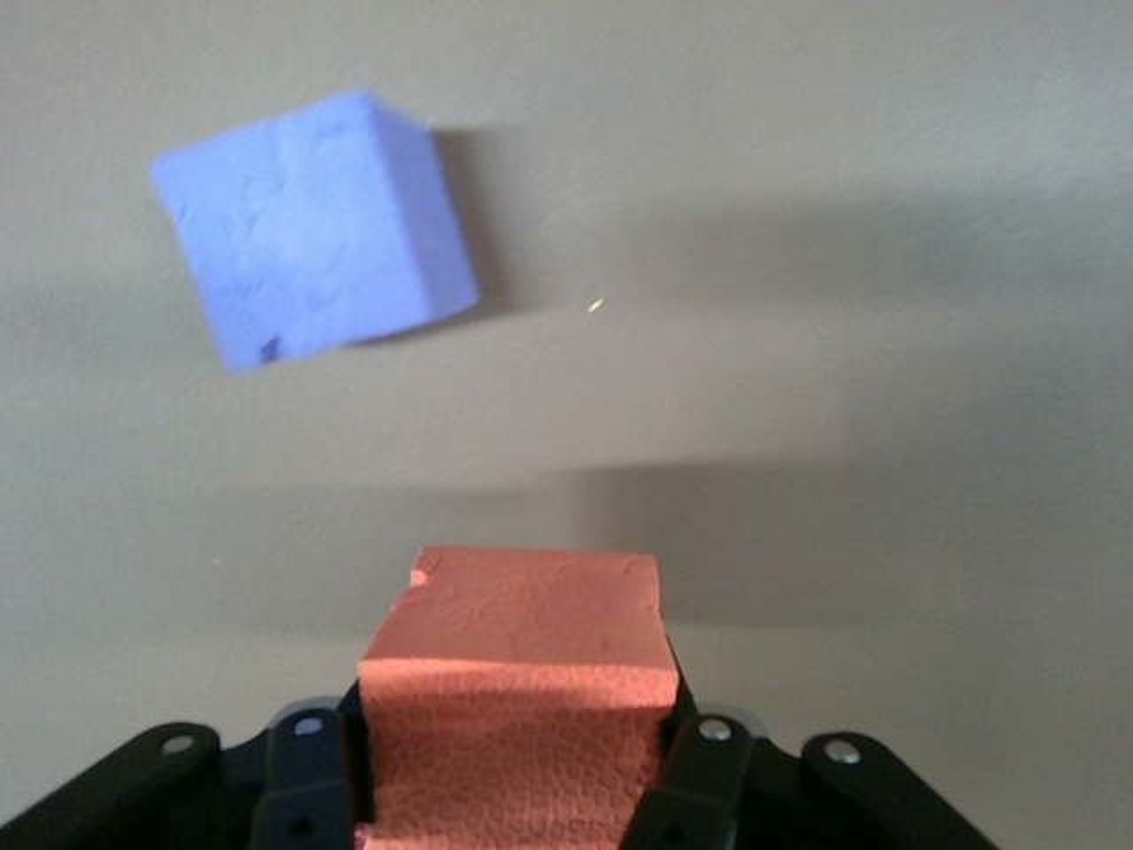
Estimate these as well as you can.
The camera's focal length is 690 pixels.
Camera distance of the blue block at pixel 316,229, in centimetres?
17.9cm
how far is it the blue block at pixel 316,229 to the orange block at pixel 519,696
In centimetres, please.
12.9cm
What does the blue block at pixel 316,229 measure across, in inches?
3.2in
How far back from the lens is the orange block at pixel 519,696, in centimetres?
12.6cm
